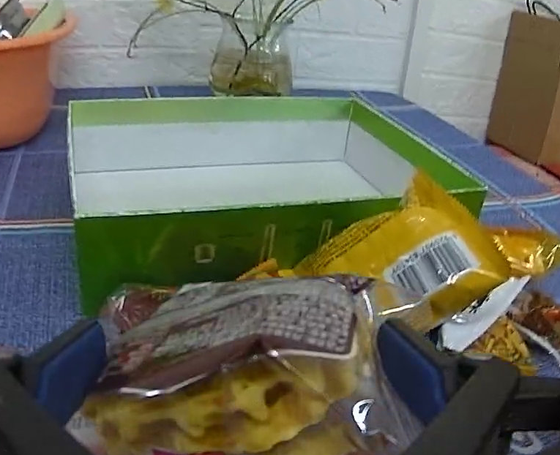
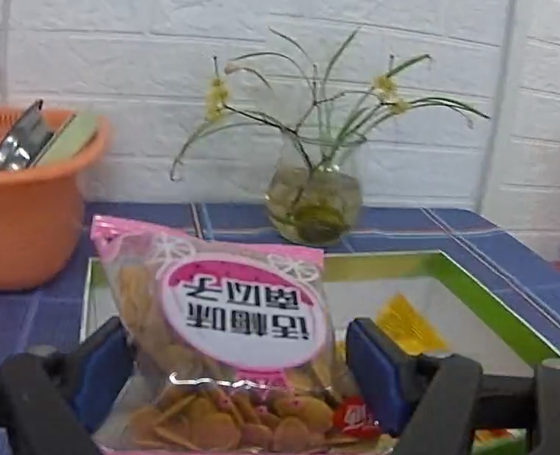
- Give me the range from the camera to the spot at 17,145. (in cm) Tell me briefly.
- Roughly 40.4 centimetres from the viewpoint.
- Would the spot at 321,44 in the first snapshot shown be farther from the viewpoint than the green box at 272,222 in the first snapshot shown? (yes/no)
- yes
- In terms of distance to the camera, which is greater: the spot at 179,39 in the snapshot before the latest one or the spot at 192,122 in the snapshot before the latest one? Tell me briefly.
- The spot at 179,39 in the snapshot before the latest one is more distant.
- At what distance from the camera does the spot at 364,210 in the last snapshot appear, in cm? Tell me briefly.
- The spot at 364,210 in the last snapshot sits about 73.3 centimetres away.
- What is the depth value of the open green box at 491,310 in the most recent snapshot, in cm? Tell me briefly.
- Estimated at 37.4 centimetres.
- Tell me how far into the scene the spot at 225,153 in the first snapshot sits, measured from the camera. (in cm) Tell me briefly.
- Roughly 51.1 centimetres from the viewpoint.
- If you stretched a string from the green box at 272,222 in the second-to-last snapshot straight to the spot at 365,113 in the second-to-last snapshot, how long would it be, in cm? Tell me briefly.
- They're about 24.2 centimetres apart.
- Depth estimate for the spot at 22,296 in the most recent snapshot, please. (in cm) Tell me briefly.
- The spot at 22,296 in the most recent snapshot sits about 42.7 centimetres away.
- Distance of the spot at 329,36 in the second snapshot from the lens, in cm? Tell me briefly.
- I'd say 64.7 centimetres.
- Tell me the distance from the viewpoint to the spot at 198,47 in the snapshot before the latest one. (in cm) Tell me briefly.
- 75.2 centimetres.
